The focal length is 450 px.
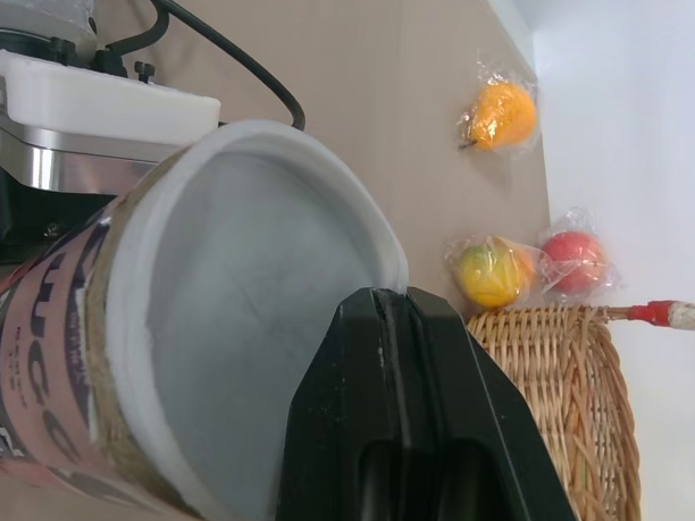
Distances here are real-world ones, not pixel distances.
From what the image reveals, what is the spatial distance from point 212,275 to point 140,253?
0.091 ft

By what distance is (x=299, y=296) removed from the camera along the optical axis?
0.103m

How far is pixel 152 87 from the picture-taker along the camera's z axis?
0.107 metres

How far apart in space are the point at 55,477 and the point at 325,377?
7.4 cm

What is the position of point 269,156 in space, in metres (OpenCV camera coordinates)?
(-0.015, -0.020, 0.085)

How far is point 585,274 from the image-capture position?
0.553 m

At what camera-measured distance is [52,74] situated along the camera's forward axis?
0.300 feet

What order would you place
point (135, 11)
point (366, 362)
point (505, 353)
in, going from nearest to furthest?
point (366, 362), point (135, 11), point (505, 353)

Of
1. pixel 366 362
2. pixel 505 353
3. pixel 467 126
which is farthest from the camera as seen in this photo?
pixel 467 126

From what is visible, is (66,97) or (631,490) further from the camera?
(631,490)

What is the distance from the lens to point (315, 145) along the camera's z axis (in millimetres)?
89

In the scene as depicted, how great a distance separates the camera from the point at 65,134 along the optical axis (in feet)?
0.314

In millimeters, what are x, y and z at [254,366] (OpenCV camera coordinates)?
(-20, 23, 95)

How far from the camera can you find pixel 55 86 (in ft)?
0.302

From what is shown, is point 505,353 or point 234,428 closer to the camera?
point 234,428

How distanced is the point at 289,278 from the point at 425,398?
0.049 m

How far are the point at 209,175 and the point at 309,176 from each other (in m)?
0.021

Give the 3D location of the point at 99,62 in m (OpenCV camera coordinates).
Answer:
(-0.099, -0.079, 0.178)

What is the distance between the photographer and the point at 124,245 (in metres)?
0.063

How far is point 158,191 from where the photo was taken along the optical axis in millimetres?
66

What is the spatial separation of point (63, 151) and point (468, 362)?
9.4 cm

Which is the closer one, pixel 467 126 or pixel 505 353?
pixel 505 353

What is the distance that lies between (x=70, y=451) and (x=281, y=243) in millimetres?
55
